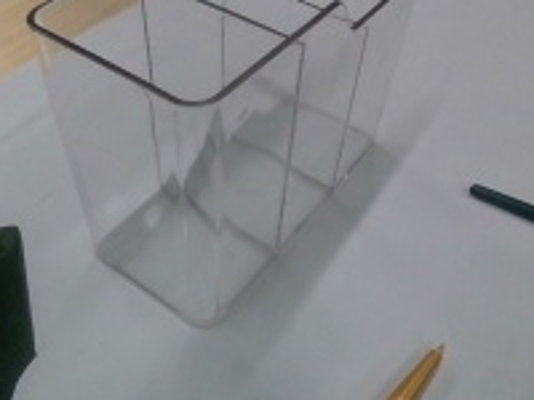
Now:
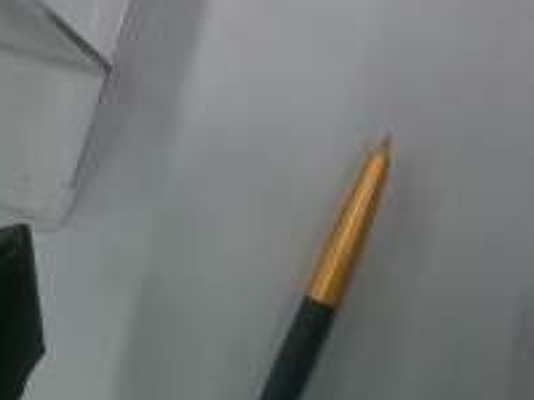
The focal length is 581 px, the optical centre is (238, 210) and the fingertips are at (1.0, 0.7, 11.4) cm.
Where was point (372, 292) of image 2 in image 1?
out of view
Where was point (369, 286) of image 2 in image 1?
out of view
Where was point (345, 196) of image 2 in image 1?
[412, 366]
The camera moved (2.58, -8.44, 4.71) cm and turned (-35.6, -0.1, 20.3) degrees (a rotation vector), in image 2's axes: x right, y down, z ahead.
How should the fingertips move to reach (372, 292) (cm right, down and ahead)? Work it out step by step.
Same point in image 1: out of view, so can't triangulate
Depth by eye ≈ 13.4 cm
Right of the camera = (x − centre x) × depth ÷ focal length = (372 − 238) × 13.4 ÷ 581 = 3.1 cm
Down from the camera = (y − centre y) × depth ÷ focal length = (292 − 210) × 13.4 ÷ 581 = 1.9 cm
From the fingertips = (right, down, depth) − fingertips = (3.1, 1.9, 13.4) − (1.0, 0.7, 11.4) = (2.1, 1.2, 2.0) cm
Would the fingertips close on that exact spot? no
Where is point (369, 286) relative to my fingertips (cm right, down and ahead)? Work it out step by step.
Same point in image 1: out of view, so can't triangulate
Depth by eye ≈ 13.4 cm
Right of the camera = (x − centre x) × depth ÷ focal length = (369 − 238) × 13.4 ÷ 581 = 3.0 cm
Down from the camera = (y − centre y) × depth ÷ focal length = (286 − 210) × 13.4 ÷ 581 = 1.8 cm
From the fingertips = (right, down, depth) − fingertips = (3.0, 1.8, 13.4) − (1.0, 0.7, 11.4) = (2.0, 1.1, 2.0) cm
Would the fingertips close on that exact spot? no
